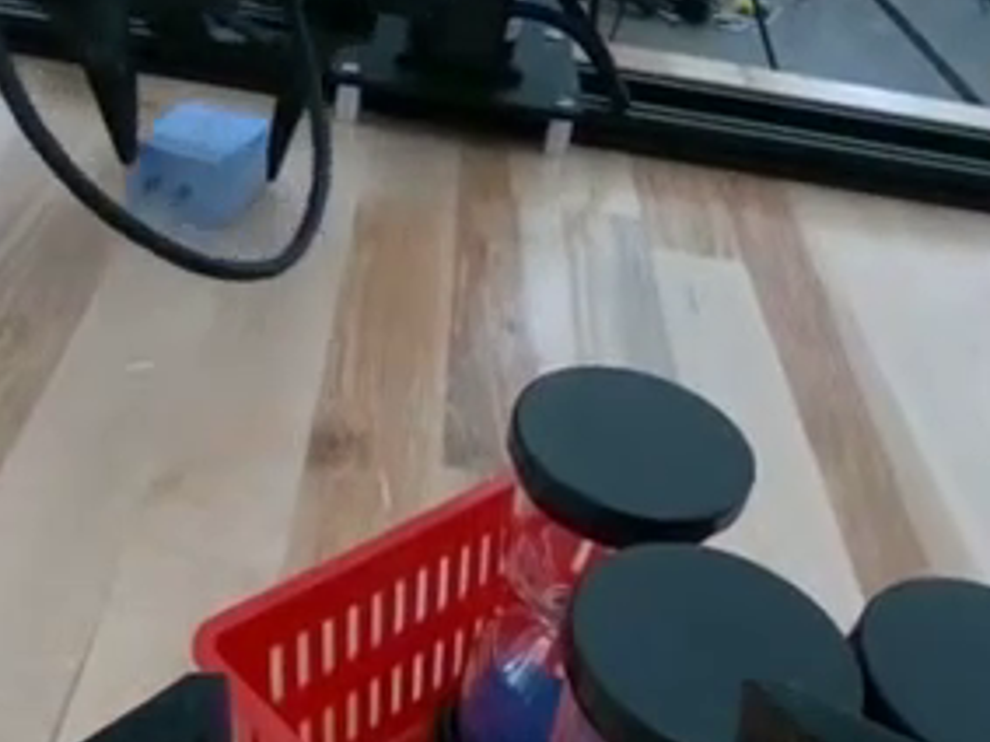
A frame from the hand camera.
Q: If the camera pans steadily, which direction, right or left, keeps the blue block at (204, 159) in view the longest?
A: left
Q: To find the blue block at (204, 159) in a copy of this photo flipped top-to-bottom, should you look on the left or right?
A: left
